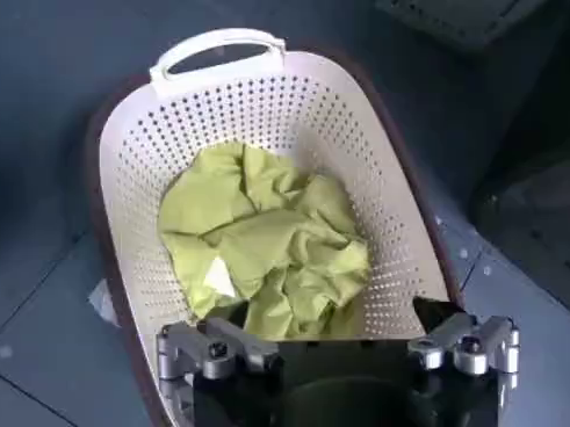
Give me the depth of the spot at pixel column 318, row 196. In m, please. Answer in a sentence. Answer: The range from the camera to the spot at pixel column 318, row 196 is 0.485 m.
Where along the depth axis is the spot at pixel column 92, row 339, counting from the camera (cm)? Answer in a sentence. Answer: The spot at pixel column 92, row 339 appears at a camera distance of 49.9 cm.
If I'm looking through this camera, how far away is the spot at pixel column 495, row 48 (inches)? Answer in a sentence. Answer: Measured from the camera, the spot at pixel column 495, row 48 is 25.0 in away.
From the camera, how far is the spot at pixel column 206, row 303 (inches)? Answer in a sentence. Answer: Looking through the camera, the spot at pixel column 206, row 303 is about 18.8 in away.
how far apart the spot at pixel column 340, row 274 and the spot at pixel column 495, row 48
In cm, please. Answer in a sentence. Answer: The straight-line distance between the spot at pixel column 340, row 274 and the spot at pixel column 495, row 48 is 50.4 cm.
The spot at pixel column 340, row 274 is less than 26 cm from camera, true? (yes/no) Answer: No
